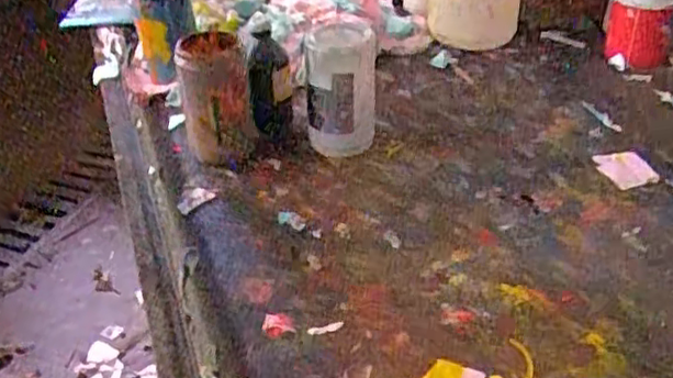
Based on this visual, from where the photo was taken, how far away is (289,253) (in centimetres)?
84.0

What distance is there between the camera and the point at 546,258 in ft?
2.775

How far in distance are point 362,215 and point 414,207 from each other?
102mm

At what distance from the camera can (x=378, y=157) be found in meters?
0.985

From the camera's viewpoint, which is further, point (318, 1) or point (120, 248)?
point (120, 248)

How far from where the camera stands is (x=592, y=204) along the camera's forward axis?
908 mm

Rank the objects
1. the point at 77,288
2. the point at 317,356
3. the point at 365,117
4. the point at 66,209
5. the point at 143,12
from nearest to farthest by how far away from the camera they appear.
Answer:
the point at 317,356
the point at 365,117
the point at 143,12
the point at 77,288
the point at 66,209

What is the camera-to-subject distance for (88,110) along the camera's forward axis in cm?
239.0

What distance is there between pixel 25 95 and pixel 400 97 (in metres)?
1.800

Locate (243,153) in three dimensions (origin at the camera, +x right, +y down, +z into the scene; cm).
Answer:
(-12.5, -4.8, 94.4)

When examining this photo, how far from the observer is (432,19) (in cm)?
128.7

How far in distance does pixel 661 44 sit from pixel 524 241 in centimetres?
56.6

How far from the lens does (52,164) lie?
7.775ft

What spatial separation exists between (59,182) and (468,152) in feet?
5.641

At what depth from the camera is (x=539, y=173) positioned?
0.994 m

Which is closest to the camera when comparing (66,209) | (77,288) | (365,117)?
(365,117)

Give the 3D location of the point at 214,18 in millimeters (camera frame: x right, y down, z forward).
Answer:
(-207, -291, 1200)

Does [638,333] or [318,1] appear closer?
[638,333]

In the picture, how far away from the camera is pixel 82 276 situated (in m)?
2.031

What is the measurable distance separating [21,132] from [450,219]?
1.949m

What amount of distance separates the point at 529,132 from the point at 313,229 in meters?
0.423

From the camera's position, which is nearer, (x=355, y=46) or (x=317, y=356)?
(x=317, y=356)

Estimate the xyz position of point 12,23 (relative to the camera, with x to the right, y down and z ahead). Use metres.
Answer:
(-1.156, -0.590, 2.524)
